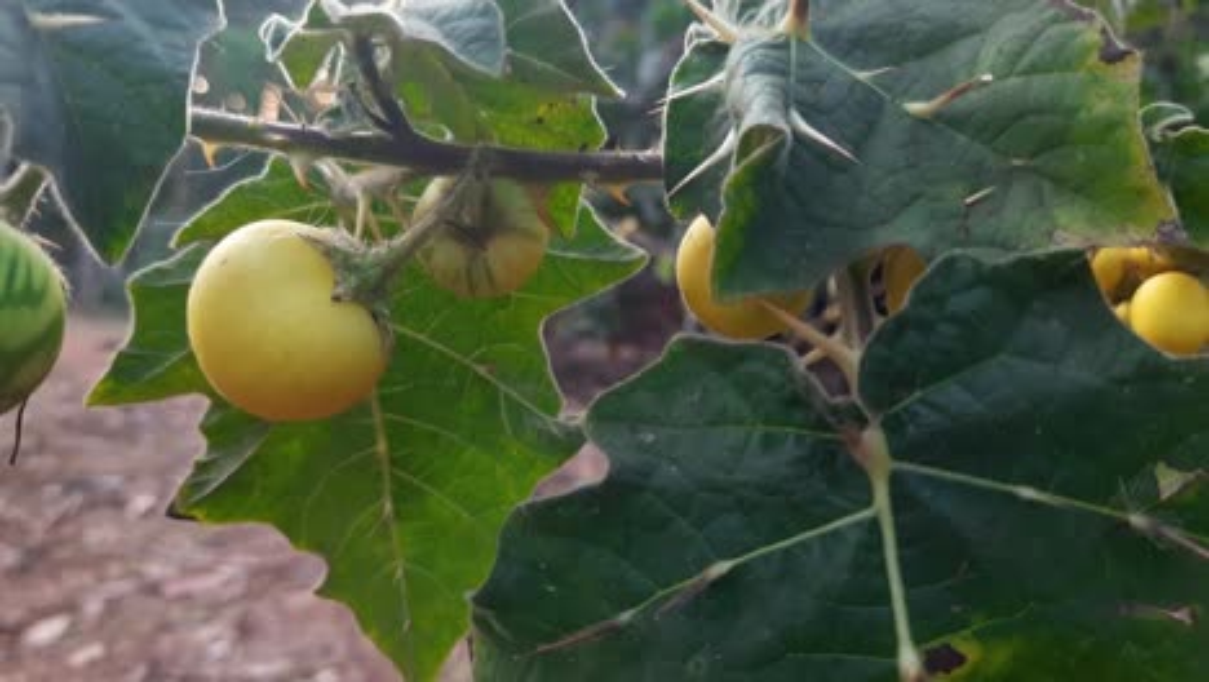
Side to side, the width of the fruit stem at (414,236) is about 3 millimetres.
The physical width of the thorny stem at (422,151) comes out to 4 millimetres.
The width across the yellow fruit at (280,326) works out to 27 millimetres.
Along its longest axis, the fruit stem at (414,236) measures 23 millimetres.
